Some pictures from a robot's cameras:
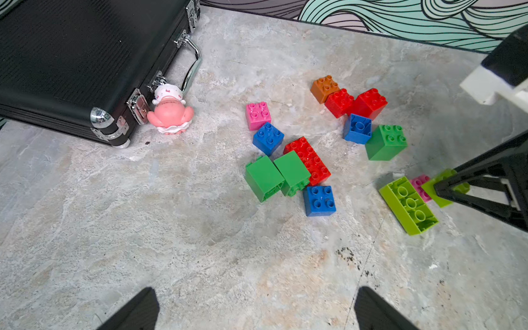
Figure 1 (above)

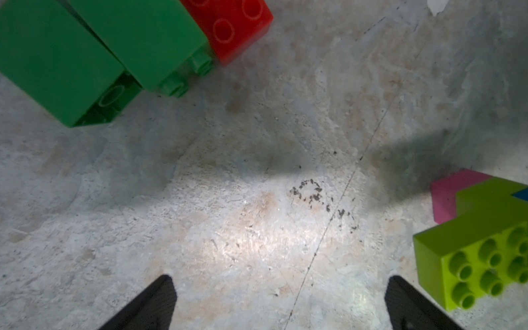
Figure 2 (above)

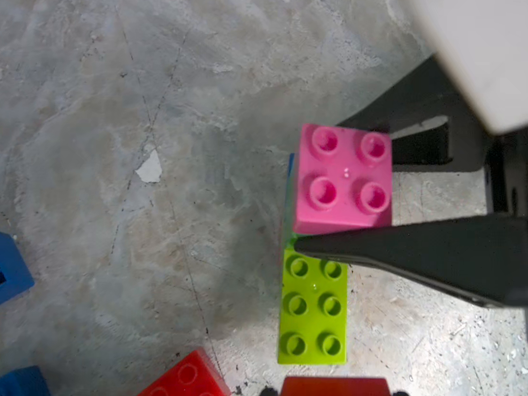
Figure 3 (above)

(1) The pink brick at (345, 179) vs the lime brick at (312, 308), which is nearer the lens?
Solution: pink brick
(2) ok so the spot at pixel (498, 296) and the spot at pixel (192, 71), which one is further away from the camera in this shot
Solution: spot at pixel (192, 71)
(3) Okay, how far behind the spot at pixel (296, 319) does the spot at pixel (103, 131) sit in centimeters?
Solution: 10.1
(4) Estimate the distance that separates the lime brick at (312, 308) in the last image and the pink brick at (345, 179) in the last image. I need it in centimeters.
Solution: 6.0
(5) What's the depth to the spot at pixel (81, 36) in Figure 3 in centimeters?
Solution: 25.8
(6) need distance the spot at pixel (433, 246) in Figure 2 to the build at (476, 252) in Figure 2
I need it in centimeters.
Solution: 1.8
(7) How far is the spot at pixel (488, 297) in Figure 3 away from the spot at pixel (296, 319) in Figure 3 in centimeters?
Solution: 8.1
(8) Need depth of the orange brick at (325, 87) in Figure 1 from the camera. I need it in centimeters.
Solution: 34.4
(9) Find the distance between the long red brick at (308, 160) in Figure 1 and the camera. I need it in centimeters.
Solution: 28.3
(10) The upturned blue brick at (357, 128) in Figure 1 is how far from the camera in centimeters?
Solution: 31.3
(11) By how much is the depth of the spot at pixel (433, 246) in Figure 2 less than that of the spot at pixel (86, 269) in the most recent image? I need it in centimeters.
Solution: 10.8
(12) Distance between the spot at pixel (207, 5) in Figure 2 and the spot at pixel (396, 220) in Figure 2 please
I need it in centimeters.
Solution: 17.1
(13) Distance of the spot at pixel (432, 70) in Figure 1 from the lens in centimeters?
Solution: 43.0
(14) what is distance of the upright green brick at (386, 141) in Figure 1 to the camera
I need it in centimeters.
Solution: 28.6
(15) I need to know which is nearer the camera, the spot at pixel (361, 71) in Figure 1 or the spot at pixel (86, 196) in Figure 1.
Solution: spot at pixel (86, 196) in Figure 1
